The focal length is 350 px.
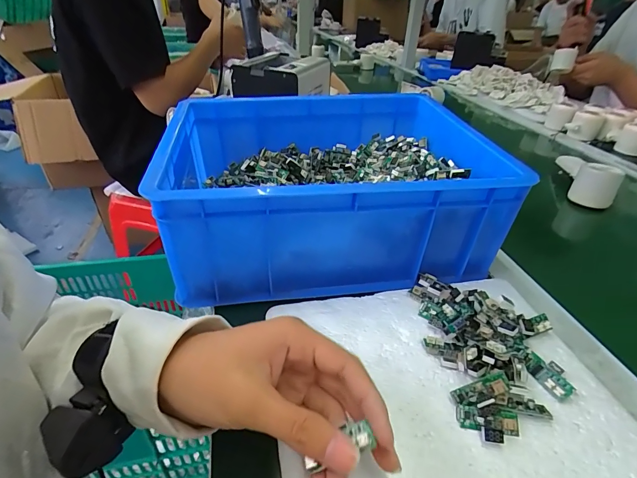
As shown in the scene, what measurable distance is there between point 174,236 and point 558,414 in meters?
0.32

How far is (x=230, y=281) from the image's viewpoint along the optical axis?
33.4cm

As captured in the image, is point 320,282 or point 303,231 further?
point 320,282

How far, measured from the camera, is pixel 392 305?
1.096 feet

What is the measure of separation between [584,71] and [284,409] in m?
1.25

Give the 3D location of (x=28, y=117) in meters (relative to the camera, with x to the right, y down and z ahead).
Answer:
(-0.898, -0.375, 1.093)

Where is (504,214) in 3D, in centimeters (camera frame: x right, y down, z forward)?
(17.7, -2.3, 33.3)

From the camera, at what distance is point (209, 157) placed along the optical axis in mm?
497

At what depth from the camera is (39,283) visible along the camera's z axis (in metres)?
0.28

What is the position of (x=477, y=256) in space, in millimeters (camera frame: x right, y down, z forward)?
(168, 19, 372)

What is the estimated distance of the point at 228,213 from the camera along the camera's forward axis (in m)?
0.28

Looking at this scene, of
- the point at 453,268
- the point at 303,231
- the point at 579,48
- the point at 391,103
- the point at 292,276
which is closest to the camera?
the point at 303,231

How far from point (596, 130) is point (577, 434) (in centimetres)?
76.3

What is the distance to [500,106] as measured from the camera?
1011 millimetres

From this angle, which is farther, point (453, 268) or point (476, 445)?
point (453, 268)

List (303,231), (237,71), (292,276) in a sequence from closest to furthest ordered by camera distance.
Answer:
(303,231)
(292,276)
(237,71)

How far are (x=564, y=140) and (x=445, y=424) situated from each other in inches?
31.62

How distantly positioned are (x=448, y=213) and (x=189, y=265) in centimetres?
24.5

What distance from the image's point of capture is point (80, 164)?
1.20 meters

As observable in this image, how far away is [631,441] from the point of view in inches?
9.29

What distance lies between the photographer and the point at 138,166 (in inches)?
32.72

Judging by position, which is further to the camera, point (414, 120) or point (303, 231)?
point (414, 120)
